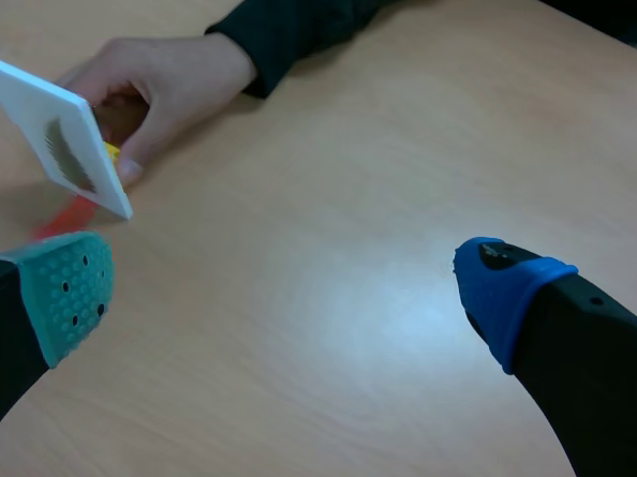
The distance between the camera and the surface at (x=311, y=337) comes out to 29.4 centimeters.
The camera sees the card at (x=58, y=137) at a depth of 24.7 centimeters.
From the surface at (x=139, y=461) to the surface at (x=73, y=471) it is 3.6 centimeters.
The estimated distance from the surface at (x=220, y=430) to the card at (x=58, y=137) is 20.1 centimeters.
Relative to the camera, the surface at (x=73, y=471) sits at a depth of 23.7 centimeters.
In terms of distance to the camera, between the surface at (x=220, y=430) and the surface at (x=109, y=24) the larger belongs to the surface at (x=109, y=24).
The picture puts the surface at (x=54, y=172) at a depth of 29.2 centimeters.
